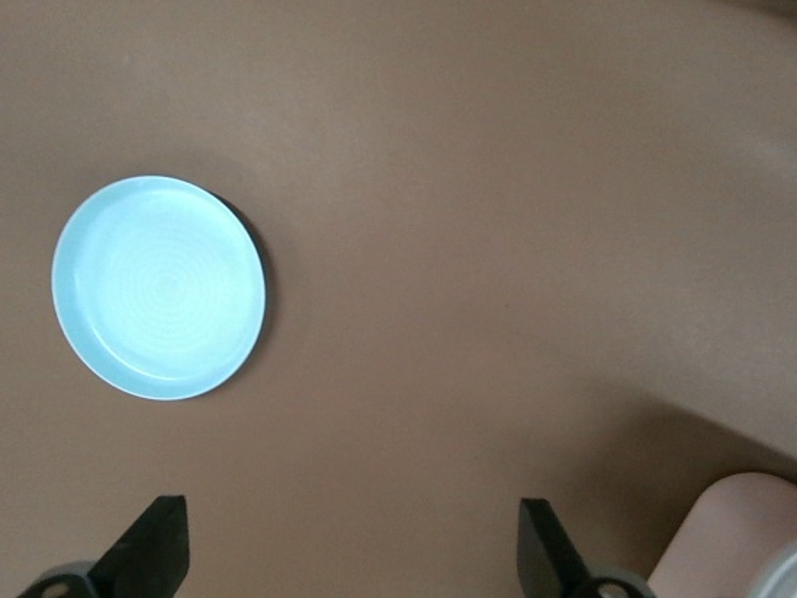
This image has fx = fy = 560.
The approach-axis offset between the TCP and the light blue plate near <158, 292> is 13 in.
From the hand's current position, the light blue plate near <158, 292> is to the left.
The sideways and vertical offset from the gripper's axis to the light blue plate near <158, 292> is 7 in to the left and 2 in up.
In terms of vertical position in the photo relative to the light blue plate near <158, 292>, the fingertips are further down.
